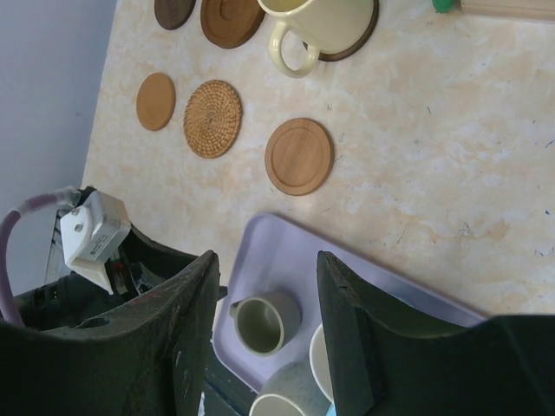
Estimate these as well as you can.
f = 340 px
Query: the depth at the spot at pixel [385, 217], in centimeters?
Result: That's 34.7 centimeters.
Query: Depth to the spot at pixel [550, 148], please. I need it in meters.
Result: The camera is 0.273 meters from the spot at pixel [550, 148].
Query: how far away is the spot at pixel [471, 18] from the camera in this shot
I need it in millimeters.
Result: Approximately 301 millimeters.
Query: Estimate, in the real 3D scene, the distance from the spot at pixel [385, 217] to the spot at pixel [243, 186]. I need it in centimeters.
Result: The distance is about 18.9 centimeters.
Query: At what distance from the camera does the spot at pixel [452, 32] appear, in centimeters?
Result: 31.0 centimeters or so.
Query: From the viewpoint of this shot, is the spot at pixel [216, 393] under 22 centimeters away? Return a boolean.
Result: False
